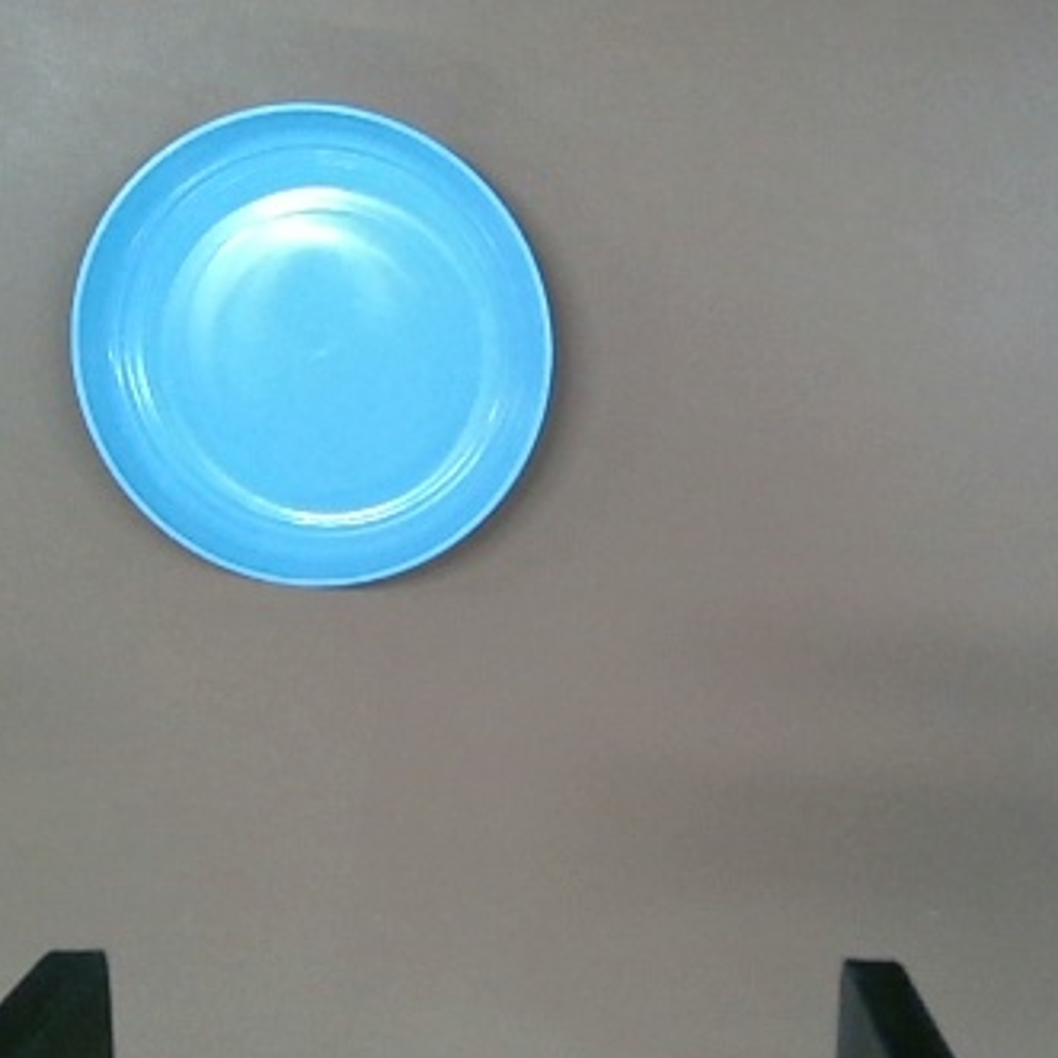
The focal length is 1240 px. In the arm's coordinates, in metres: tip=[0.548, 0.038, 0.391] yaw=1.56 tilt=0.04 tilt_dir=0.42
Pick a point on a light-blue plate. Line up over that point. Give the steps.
Light-blue plate: pixel (308, 321)
Where the gripper would land: (518, 530)
Offset right in the image ≈ -0.088 m
Offset up in the image ≈ 0.092 m
Image right, in the arm's axes = (cos(yaw), sin(yaw)) = (cos(1.56), sin(1.56)) = (0.011, 1.000)
Image up, in the arm's axes = (-sin(yaw), cos(yaw)) = (-1.000, 0.011)
Move = offset right * image right + offset up * image up = -0.088 * (0.011, 1.000) + 0.092 * (-1.000, 0.011) = (-0.093, -0.087) m
Target = tip + move = (0.548, 0.038) + (-0.093, -0.087) = (0.455, -0.049) m
Distance to move = sqrt((-0.093)^2 + (-0.087)^2) = 0.127 m
Already lined up (within 0.02 m)? 0.127 >= 0.02, so no
